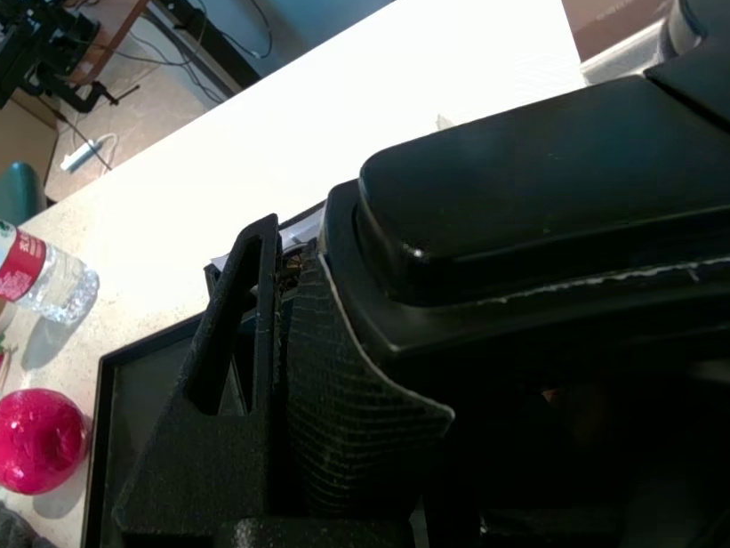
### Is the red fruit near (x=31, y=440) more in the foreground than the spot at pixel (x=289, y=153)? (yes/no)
yes

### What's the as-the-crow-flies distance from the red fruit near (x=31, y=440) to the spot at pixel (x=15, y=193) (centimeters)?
about 114.8 centimeters

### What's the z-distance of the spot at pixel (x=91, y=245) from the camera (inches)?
about 22.4 inches

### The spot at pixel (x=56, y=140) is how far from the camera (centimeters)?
about 273.3 centimeters

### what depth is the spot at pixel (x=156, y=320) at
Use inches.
about 18.5 inches

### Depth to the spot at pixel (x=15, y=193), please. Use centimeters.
about 130.9 centimeters

